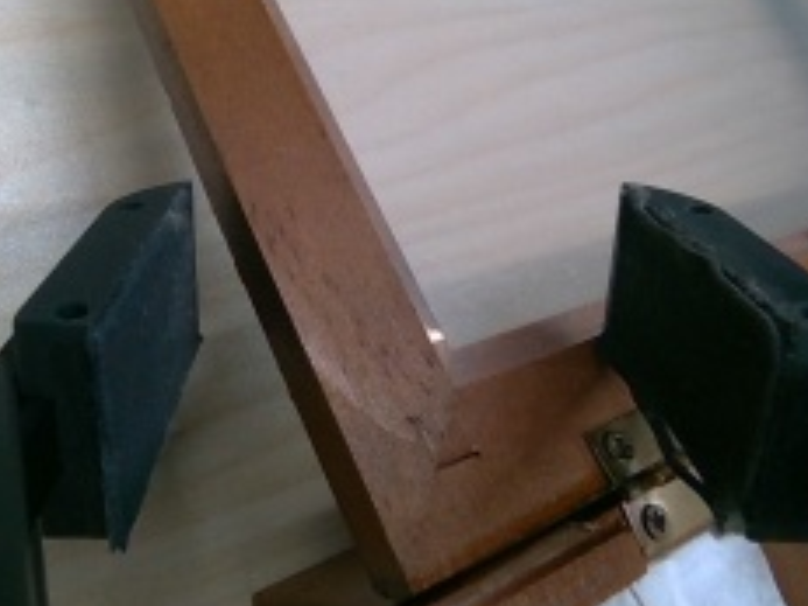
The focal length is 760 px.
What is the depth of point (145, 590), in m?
0.11
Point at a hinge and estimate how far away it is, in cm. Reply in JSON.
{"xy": [666, 509], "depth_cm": 9.5}
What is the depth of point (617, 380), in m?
0.09
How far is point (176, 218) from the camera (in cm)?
9.2
